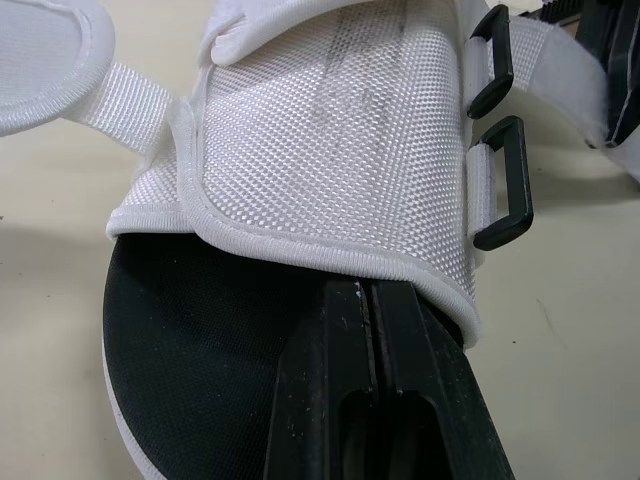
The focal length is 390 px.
[INFO] camera proximity the point at (x=65, y=31) vs the point at (x=87, y=190): point at (x=65, y=31)
[INFO] the point at (x=154, y=388) camera range (millimetres): 89
[INFO] estimated depth of the point at (x=294, y=64) (millimetres): 107
[INFO] the point at (x=258, y=20) camera distance (millimetres): 107
[INFO] the point at (x=509, y=398) range from camera (millimetres): 108
[INFO] depth reading for the point at (x=136, y=428) (millimetres): 84
